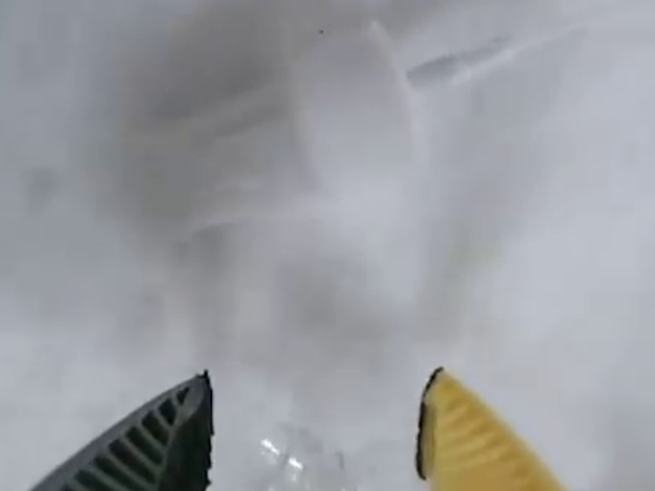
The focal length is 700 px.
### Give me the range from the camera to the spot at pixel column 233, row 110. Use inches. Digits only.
4.8

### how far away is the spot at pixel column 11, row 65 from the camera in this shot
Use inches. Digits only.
4.5

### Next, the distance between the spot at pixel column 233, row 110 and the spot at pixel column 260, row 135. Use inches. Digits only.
0.3

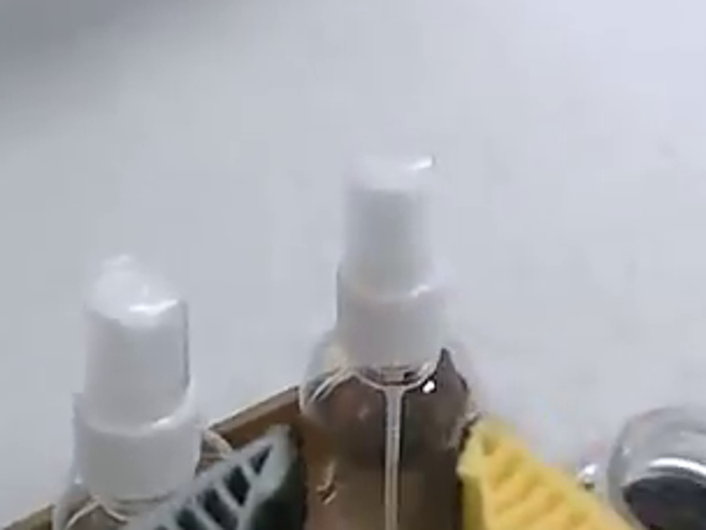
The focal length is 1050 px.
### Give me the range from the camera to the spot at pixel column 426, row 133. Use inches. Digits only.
15.8

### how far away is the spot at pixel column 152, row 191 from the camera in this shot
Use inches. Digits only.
14.9

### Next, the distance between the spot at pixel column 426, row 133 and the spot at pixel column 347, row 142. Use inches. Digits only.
1.2

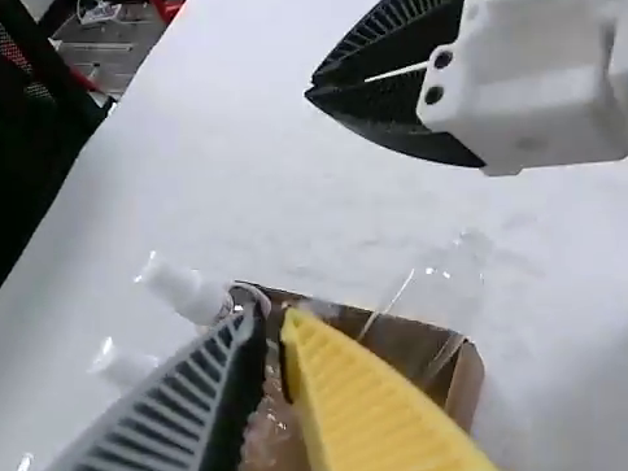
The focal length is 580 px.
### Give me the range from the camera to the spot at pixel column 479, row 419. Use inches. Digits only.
12.8

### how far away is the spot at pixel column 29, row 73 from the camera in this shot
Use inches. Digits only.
22.5

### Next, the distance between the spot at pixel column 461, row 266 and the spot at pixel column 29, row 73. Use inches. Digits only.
18.2

